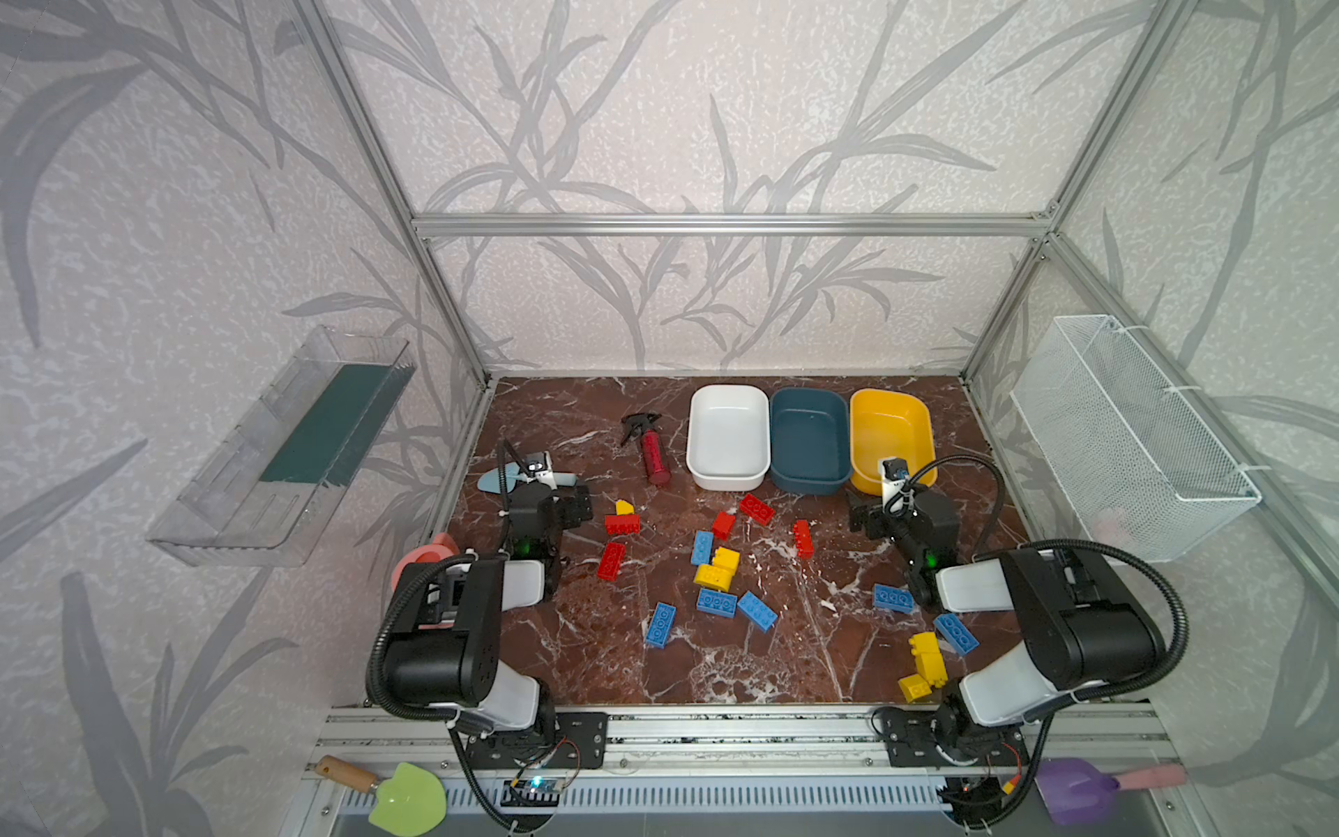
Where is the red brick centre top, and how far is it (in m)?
(750, 506), 0.984 m
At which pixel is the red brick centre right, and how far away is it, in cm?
(803, 533), 93.7 cm
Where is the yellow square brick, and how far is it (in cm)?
(723, 556), 90.7 cm
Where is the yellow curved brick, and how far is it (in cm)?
(718, 578), 89.5 cm
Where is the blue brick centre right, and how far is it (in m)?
(763, 616), 0.856 m
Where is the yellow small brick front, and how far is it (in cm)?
(913, 687), 77.7 cm
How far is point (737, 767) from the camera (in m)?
0.738
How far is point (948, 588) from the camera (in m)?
0.676
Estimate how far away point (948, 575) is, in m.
0.679
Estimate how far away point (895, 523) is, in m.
0.827
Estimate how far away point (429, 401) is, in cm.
106.6
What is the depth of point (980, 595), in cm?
61.3
